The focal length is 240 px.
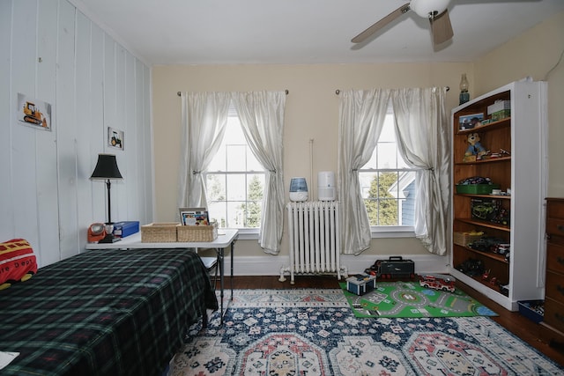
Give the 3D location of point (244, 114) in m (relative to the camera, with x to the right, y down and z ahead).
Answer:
(-0.48, -0.94, 3.13)

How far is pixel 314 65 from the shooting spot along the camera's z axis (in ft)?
10.5

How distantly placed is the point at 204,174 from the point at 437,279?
125 inches

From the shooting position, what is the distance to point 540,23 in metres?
2.41

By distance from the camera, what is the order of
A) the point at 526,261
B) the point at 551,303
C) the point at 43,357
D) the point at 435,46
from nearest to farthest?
the point at 43,357
the point at 551,303
the point at 526,261
the point at 435,46

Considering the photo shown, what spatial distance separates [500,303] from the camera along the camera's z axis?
241 centimetres

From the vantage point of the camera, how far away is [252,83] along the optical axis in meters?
3.19

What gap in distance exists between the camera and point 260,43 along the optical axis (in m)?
2.75

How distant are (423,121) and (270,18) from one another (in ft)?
7.29

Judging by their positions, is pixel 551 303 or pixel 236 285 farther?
pixel 236 285

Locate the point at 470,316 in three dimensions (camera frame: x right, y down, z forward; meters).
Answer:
(1.73, 1.19, 2.24)

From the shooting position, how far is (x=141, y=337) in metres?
1.14

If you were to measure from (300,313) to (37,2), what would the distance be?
3.21 metres

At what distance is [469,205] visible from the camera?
3.09 meters

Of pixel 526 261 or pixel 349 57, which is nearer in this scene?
pixel 526 261

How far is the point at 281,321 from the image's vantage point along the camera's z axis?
7.13 ft

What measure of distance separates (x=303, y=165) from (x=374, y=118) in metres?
1.10

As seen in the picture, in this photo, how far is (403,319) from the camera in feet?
7.23

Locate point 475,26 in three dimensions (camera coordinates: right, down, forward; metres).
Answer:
(1.99, -1.66, 2.50)

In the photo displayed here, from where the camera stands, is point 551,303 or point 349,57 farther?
point 349,57

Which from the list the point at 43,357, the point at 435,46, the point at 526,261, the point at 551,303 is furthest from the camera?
the point at 435,46

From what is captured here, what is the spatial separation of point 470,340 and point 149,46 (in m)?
4.22

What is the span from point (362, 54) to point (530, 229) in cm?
255
